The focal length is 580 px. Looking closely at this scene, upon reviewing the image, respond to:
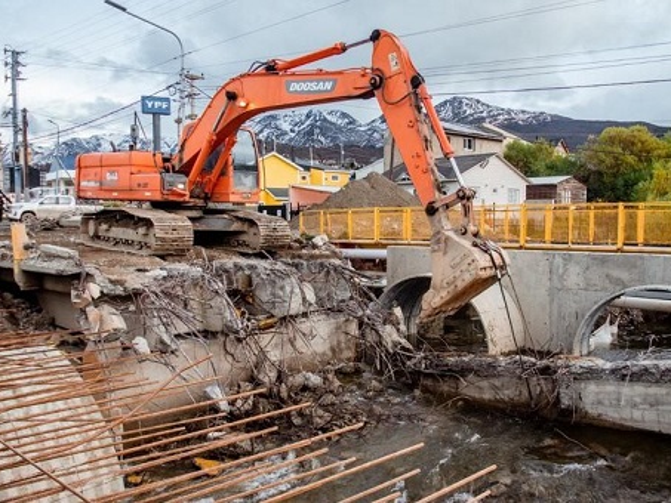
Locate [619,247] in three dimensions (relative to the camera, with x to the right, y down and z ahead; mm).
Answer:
(5377, -70, 10735)

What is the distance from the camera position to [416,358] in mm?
10194

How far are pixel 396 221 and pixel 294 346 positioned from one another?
6173 mm

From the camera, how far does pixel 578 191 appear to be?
3483 centimetres

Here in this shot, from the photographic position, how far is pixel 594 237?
11.3m

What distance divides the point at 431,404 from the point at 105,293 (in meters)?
5.24

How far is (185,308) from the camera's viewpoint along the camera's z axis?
909 centimetres

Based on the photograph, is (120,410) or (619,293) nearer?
(120,410)

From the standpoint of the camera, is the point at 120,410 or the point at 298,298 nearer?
the point at 120,410

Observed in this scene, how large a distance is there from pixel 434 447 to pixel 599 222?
5.97 meters

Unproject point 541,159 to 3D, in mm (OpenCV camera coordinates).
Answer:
(15512, -6974, 43085)

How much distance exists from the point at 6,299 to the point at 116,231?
7.52 feet

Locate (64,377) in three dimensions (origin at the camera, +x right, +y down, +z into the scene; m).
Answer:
(-2.60, 1.22, 5.76)

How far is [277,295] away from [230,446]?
314 centimetres

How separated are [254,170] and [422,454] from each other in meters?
6.91

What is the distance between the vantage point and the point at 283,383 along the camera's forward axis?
932cm

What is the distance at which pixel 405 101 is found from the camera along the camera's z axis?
307 inches

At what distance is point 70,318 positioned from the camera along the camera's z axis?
9881 millimetres

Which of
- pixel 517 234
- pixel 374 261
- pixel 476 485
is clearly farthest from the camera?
pixel 374 261

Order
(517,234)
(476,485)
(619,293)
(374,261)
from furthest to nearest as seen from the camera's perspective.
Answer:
(374,261) → (517,234) → (619,293) → (476,485)

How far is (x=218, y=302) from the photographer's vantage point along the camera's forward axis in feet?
30.7

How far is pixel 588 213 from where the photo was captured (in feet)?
36.9
